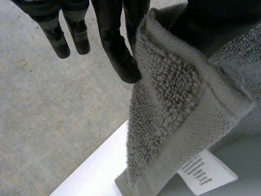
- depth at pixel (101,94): 67cm
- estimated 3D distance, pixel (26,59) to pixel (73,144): 34cm
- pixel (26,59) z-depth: 55cm
